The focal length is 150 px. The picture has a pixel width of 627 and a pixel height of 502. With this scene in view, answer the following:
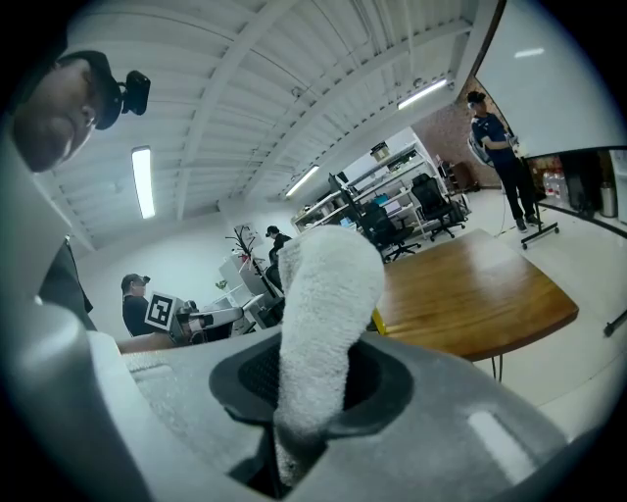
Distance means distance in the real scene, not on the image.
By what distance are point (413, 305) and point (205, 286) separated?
9.600ft

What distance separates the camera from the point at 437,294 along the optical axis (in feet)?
1.203

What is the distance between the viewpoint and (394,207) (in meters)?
2.816

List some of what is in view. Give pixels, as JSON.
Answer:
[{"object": "cloth", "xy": [323, 295]}]

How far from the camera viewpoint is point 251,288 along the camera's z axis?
7.687 feet

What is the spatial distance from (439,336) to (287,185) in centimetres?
459.6

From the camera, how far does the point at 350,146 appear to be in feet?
11.029

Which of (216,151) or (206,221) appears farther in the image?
(206,221)

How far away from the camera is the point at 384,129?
113.43 inches

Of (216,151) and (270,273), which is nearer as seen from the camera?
(270,273)

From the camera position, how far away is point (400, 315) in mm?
396

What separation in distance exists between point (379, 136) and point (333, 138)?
4.094 feet

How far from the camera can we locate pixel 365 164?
431.0 centimetres

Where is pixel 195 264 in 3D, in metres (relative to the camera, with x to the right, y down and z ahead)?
(-2.156, 0.203, 2.254)

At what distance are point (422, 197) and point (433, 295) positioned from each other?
282.6cm

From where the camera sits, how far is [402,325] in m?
0.356

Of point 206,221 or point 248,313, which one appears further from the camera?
point 206,221

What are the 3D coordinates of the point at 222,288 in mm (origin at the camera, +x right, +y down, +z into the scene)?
(-1268, 492, 1826)
